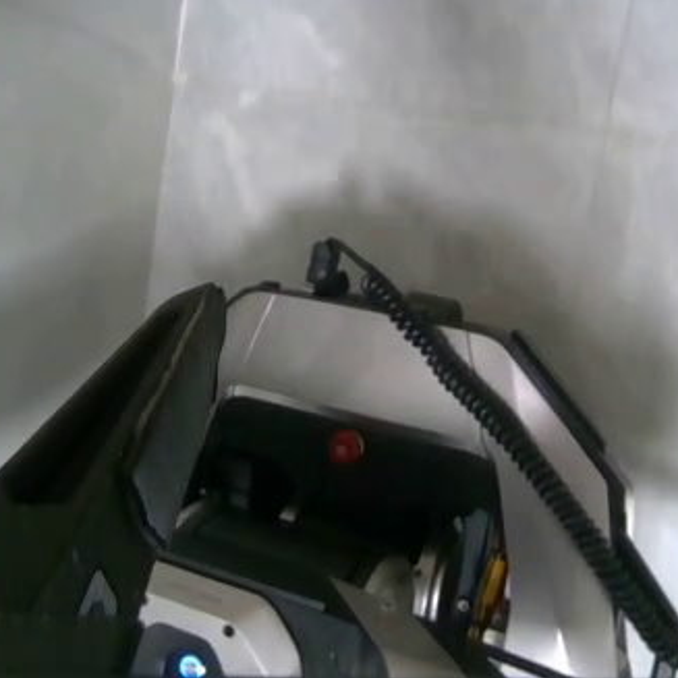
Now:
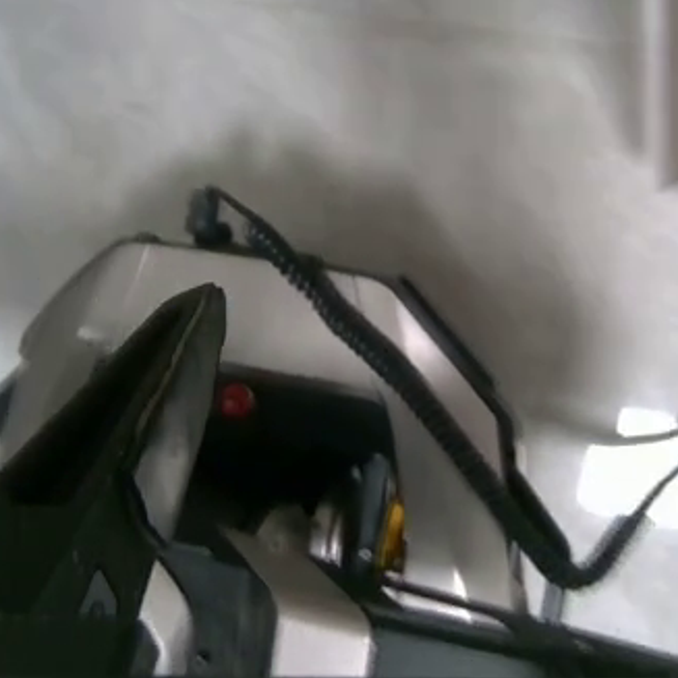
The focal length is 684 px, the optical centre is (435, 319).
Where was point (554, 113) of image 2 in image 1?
out of view
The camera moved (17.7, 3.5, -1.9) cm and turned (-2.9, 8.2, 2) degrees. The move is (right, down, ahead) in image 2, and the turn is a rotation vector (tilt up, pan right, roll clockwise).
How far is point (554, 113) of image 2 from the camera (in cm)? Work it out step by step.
Same point in image 1: out of view, so can't triangulate
Estimated depth ≈ 74.6 cm
